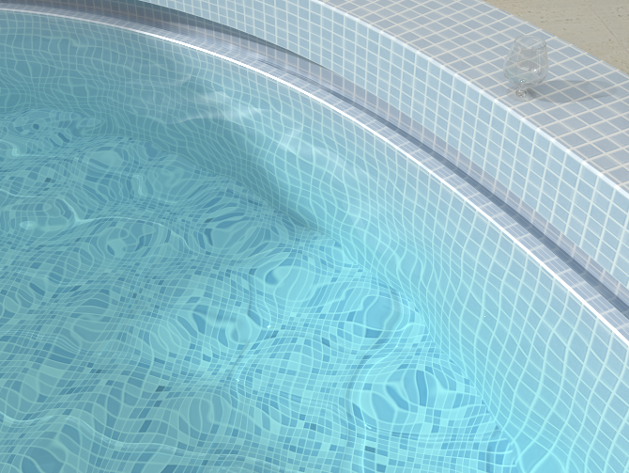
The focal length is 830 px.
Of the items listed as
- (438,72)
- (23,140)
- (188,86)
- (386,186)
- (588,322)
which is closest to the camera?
(588,322)

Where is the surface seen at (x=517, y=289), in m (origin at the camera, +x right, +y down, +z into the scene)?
(0.47, 0.12, 1.98)

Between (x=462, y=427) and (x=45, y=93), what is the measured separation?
1.73m

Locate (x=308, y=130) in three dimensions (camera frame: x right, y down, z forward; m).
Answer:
(-0.02, -0.32, 2.49)

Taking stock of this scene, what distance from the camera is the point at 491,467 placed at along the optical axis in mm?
1621

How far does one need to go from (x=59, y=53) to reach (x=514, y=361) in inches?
75.5

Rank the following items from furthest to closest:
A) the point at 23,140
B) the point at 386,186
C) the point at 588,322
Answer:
1. the point at 23,140
2. the point at 386,186
3. the point at 588,322

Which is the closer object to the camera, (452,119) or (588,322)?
(588,322)

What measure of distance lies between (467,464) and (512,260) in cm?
60

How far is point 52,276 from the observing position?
2.00 metres

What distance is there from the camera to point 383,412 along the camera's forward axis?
1714 millimetres

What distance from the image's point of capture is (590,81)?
2042 millimetres

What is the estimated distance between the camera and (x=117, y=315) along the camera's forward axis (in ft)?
6.26

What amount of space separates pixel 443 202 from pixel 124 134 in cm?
97

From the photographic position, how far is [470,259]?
206 cm

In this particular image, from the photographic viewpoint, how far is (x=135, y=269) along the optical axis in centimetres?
203

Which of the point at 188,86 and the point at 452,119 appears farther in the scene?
the point at 188,86

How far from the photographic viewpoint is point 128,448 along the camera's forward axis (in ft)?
5.38

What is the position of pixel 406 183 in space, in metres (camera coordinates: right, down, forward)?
(0.25, -0.14, 2.29)

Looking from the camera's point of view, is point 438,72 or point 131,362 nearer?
point 131,362

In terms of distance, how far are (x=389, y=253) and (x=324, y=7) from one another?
783mm

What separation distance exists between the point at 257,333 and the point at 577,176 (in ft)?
2.54

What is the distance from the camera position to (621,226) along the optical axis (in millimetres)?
1751
